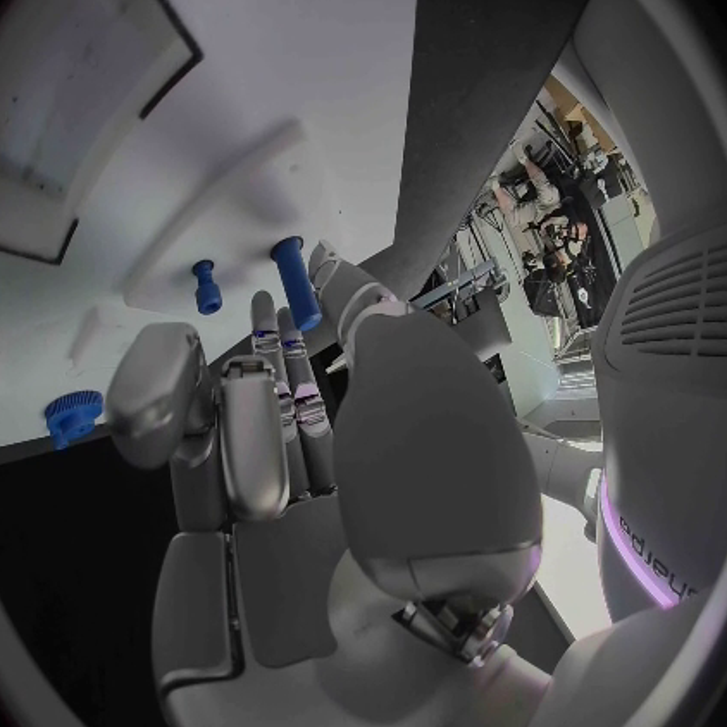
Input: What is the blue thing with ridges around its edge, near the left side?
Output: It looks like a blue plastic gear or ridged knob.
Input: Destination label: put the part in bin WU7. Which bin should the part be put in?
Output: Bin WU7.
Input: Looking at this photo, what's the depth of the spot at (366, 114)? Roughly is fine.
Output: 8 cm
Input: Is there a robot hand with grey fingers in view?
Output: Yes, there is.
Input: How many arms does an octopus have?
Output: An octopus has eight arms.
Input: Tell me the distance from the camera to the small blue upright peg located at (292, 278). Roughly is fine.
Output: 12 cm
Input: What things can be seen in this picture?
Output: A grey robot hand, some blue plastic parts, a white table, part of a robot's body and a cluttered room behind.
